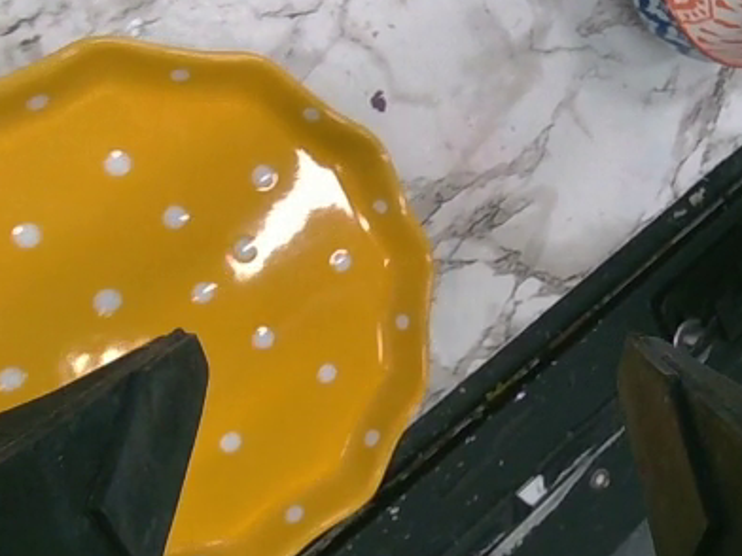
**how far to the orange scalloped white-dotted plate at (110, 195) from the fingertips
Report lengths in mm.**
The distance from the fingertips to the orange scalloped white-dotted plate is 148 millimetres.

